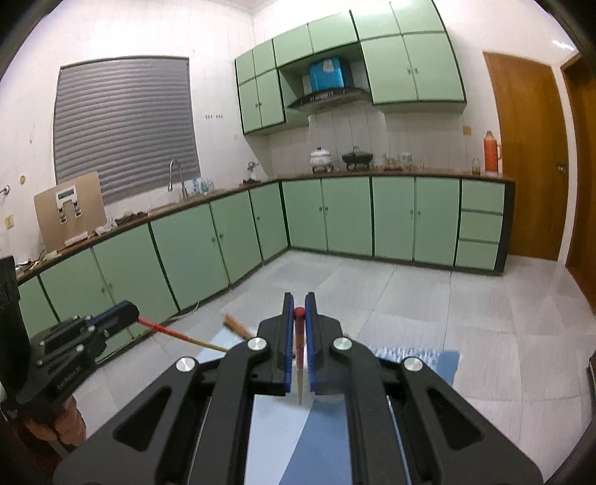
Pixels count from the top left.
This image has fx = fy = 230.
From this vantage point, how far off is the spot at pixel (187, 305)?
154.2 centimeters
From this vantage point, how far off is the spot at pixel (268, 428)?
31.9 centimeters
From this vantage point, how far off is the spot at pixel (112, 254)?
106.4 centimeters
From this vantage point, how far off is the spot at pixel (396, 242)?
180.2 centimeters
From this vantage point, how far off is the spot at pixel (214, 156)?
218.1 centimeters
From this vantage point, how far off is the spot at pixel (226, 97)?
215.1 centimeters
